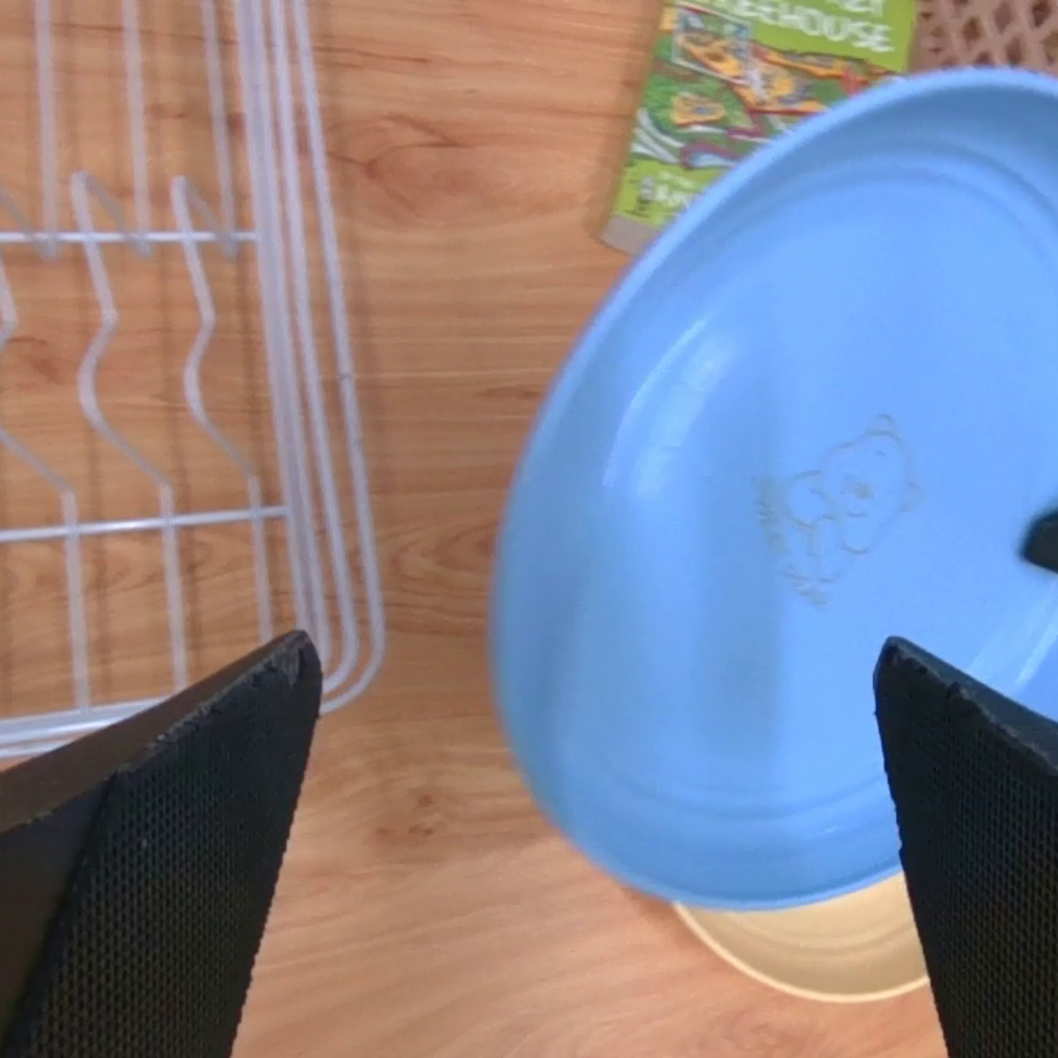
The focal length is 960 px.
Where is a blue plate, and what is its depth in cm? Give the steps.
Location: (897, 350)
Edge pixels: (696, 904), (1000, 70)
Size in the image = sqrt((1000 - 696)**2 + (904 - 70)**2) = 888 px
Real size ~ 18.1 cm
Depth = focal length * real size / size in the image = 960 * 18.1 / 888 = 19.6 cm
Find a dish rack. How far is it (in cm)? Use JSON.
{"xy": [21, 171], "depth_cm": 36.9}
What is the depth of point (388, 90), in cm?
42.9
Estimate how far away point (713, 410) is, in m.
0.19
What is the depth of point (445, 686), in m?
0.37
